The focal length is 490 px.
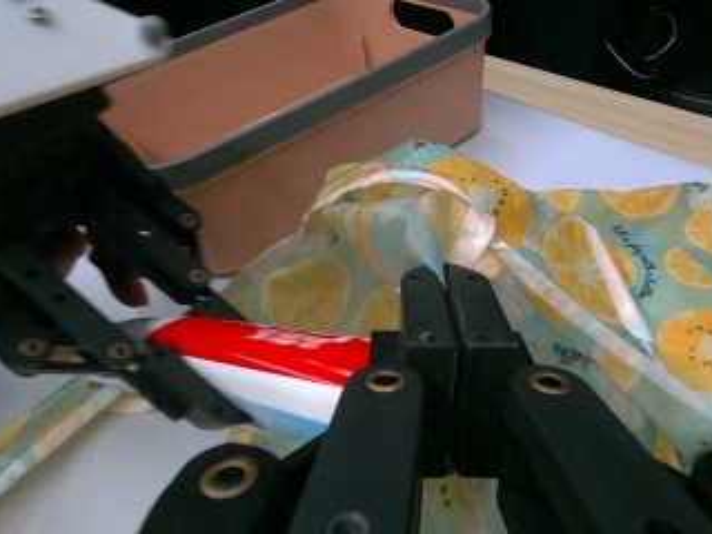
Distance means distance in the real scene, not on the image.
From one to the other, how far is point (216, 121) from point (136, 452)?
11.06 inches

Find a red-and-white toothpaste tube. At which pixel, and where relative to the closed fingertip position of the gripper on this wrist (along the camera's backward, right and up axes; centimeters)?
(265, 348), offset (-4.2, -4.5, -1.9)

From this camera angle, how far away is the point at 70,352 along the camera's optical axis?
0.154 m

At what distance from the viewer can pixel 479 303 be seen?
8.9 centimetres

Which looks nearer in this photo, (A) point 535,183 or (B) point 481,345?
(B) point 481,345

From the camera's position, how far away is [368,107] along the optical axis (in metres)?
0.302

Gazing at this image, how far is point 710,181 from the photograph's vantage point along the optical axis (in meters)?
0.293

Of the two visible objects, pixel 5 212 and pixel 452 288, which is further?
pixel 5 212

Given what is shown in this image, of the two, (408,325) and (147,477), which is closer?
(408,325)

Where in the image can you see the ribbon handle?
(477, 230)

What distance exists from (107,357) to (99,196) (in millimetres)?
58

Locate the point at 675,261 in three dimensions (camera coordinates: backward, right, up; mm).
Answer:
(-249, 173, 3)

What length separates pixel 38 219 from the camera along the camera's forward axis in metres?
0.166

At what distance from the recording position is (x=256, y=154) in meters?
0.270

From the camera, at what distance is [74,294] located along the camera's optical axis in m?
0.153

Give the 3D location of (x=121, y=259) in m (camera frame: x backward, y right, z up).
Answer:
(-0.188, -0.088, 0.003)

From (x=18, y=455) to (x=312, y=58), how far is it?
37.3cm

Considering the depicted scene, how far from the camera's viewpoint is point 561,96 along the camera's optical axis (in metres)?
0.418

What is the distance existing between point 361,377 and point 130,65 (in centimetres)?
11.2
